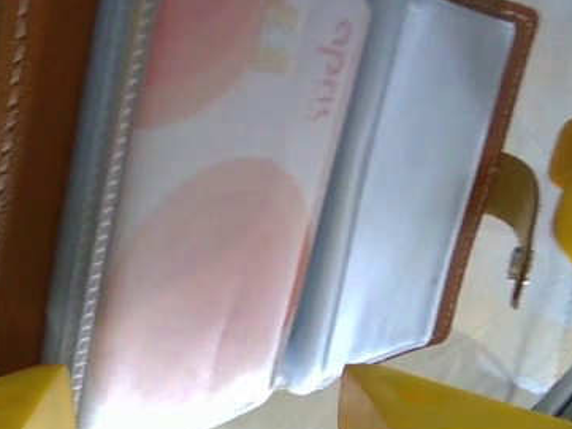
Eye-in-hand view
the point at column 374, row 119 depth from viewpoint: 138 mm
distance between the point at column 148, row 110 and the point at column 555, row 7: 200 mm
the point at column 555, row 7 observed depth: 236 mm
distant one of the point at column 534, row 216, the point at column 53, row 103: the point at column 534, row 216
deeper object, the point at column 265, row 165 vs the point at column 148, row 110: the point at column 265, row 165
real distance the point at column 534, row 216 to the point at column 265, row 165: 114 mm
